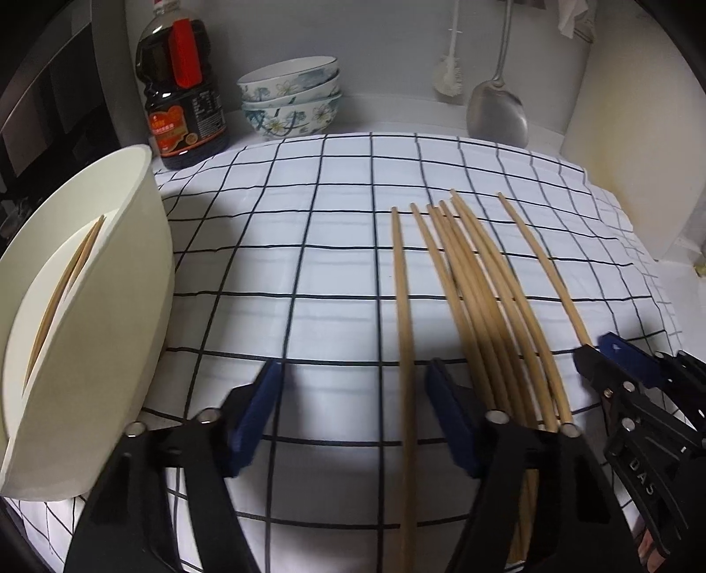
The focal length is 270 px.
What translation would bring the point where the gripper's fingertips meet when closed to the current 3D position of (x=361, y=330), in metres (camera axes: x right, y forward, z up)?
(0.004, 0.008, 0.016)

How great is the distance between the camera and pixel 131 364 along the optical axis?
3.46 inches

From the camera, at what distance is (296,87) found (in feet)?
0.673

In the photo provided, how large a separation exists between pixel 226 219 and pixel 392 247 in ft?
0.434

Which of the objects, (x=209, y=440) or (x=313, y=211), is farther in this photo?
(x=313, y=211)

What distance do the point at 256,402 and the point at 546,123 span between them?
54.6 cm

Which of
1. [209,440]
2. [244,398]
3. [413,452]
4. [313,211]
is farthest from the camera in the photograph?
[313,211]

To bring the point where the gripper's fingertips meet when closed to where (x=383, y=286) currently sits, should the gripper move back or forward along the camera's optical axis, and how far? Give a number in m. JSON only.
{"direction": "forward", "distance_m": 0.025}

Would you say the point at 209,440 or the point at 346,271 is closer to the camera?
the point at 209,440

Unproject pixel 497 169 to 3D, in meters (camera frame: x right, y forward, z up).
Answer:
(0.152, 0.234, 0.132)

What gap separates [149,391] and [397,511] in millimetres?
138

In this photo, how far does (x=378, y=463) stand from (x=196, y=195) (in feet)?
0.858

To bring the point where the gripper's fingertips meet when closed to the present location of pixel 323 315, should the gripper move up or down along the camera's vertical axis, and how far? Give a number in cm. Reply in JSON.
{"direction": "up", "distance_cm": 2.4}

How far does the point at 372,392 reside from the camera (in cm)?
11.9

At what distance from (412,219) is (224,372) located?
0.524 ft

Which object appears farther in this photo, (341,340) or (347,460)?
(341,340)

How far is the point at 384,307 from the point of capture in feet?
0.482

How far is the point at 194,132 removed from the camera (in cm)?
23.8

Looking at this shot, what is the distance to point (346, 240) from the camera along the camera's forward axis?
177mm

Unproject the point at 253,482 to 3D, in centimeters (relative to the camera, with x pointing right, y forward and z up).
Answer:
(-4.4, 9.1, -8.2)

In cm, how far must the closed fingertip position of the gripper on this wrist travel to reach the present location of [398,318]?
3.5

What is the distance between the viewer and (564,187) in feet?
0.749

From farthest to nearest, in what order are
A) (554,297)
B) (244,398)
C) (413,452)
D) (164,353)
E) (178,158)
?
(178,158) → (554,297) → (164,353) → (413,452) → (244,398)

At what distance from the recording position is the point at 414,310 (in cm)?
14.5

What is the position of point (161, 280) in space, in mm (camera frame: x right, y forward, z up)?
(-102, 117, 8)

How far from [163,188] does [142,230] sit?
0.652 feet

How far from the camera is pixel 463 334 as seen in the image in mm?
134
